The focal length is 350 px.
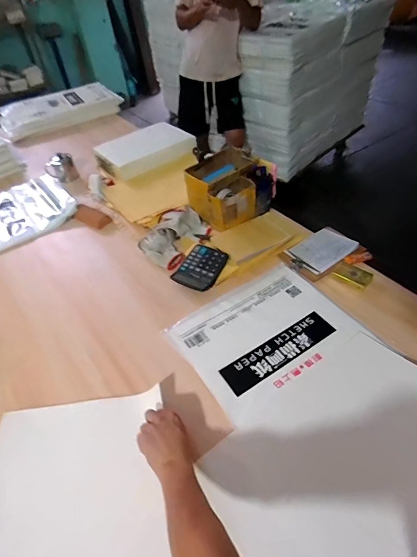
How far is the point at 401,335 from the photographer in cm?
80.6

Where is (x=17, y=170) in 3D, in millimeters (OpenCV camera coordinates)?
(-864, -488, 1566)

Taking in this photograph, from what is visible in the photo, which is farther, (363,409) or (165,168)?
(165,168)

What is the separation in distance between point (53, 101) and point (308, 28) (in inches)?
57.21

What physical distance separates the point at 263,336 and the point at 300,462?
273 mm

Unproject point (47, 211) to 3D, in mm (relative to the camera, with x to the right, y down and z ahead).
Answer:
(-602, -250, 1295)

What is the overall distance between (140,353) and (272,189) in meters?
0.68

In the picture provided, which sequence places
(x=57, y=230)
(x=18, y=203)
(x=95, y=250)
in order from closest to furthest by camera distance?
(x=95, y=250) → (x=57, y=230) → (x=18, y=203)

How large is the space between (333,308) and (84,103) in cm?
180.0

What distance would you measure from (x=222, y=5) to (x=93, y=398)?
6.531ft

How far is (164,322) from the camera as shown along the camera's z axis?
894mm

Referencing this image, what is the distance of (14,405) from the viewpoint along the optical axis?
75.8 centimetres

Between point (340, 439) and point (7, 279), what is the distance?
1.01 m

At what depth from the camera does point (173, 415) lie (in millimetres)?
611

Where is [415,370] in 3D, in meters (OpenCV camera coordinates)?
(0.404, 0.180, 0.677)

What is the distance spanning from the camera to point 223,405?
27.84 inches

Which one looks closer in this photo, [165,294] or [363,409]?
[363,409]

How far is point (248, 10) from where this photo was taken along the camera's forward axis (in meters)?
1.89

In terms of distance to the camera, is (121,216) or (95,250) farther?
(121,216)

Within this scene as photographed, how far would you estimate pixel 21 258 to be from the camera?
1143 millimetres

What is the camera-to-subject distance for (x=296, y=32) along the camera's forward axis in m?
1.92

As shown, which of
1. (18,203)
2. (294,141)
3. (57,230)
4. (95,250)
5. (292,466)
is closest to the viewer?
(292,466)

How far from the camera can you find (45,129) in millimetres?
1792
